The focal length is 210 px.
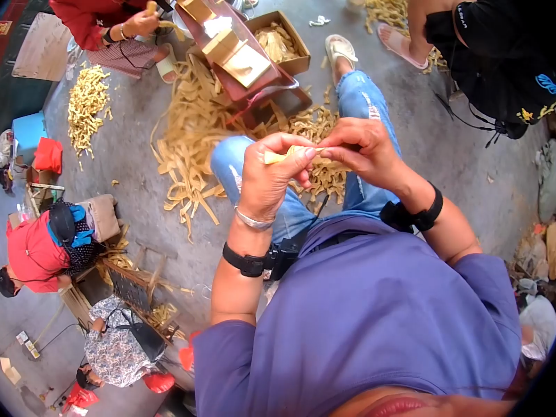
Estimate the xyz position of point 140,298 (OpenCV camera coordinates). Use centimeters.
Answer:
(-72.5, 49.0, 89.3)

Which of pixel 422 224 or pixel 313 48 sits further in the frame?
pixel 313 48

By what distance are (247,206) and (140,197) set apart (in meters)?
1.127

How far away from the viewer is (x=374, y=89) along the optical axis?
36.2 cm

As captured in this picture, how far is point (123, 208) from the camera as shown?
3.709ft

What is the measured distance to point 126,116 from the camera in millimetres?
929

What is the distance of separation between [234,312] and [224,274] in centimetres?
7.0

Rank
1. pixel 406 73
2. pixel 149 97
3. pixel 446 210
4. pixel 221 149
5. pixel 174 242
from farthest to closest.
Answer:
1. pixel 174 242
2. pixel 149 97
3. pixel 406 73
4. pixel 221 149
5. pixel 446 210

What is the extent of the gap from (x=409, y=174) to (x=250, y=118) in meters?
0.620

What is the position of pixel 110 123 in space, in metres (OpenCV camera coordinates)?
(-1.044, -0.541, 0.954)

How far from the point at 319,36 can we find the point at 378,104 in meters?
0.629

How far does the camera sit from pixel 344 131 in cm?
22.9

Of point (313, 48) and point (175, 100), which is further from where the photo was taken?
point (175, 100)

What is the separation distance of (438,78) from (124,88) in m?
1.694

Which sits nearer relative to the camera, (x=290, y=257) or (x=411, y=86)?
(x=290, y=257)

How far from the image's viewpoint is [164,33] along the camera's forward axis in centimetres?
73.4

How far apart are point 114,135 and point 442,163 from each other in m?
1.809

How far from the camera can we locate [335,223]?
40.9 cm

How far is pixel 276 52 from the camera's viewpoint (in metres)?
0.554

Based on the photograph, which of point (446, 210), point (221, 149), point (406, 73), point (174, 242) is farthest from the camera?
point (174, 242)

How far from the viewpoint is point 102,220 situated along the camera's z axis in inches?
36.92

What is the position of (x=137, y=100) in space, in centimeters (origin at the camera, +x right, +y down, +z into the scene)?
(-77.8, -61.5, 89.4)

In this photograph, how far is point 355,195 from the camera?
458mm
